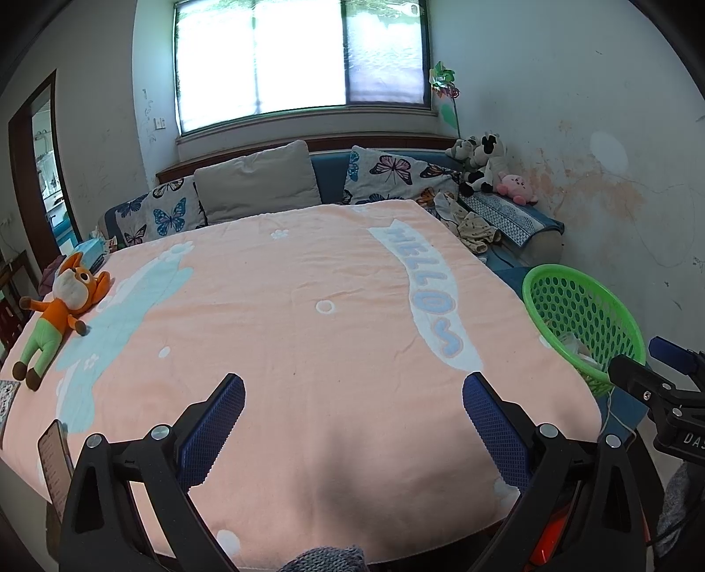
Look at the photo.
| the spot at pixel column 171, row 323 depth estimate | 33.9 centimeters |
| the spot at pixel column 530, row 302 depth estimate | 32.9 centimeters |
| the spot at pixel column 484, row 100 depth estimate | 114.8 centimeters |
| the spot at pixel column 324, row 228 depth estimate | 56.2 centimeters |
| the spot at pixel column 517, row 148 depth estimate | 105.7 centimeters |
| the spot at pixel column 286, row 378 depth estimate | 26.4 centimeters |
